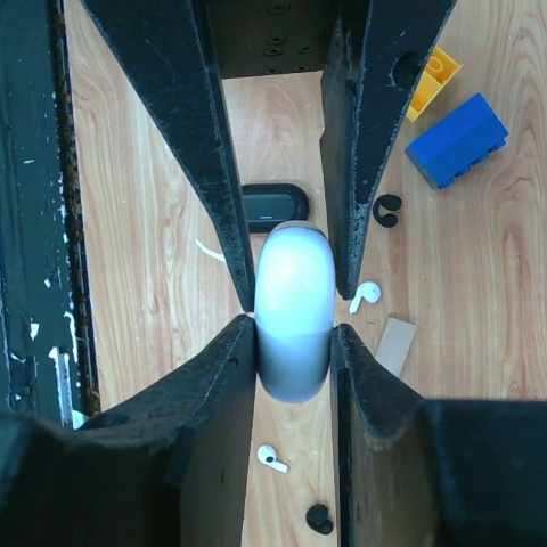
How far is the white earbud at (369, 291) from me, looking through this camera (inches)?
15.8 inches

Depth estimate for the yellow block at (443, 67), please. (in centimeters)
35.9 centimeters

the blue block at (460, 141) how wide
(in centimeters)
4.1 centimeters

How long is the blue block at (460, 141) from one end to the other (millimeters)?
67 millimeters

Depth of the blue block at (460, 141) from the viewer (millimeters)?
363 millimeters

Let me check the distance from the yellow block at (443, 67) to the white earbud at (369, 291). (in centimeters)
17.9 centimeters

